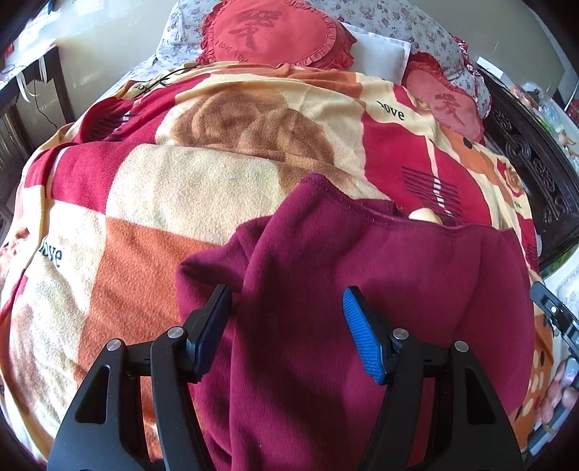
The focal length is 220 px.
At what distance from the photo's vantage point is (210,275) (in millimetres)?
130

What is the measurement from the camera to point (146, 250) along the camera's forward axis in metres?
0.147

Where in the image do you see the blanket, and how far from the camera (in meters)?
(152,203), 0.146 meters

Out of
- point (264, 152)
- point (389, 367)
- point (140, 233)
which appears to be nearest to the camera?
point (389, 367)

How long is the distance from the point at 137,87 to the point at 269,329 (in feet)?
1.634

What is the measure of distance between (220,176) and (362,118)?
0.244 m

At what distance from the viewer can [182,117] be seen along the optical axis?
0.663ft

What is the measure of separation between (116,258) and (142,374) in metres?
0.124

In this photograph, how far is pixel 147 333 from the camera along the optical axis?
0.131 meters

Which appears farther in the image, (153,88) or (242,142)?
(153,88)

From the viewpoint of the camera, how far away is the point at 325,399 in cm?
11.2

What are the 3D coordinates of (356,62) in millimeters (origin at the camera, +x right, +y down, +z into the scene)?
(183, -453, 427)

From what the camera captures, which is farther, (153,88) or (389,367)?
(153,88)

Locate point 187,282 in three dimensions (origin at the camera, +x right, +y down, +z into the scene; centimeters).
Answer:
(-5.8, 2.7, 12.1)

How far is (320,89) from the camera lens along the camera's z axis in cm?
25.5

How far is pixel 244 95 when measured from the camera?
0.219 meters

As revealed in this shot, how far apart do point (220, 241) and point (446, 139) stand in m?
0.489

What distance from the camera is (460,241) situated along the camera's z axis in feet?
0.490
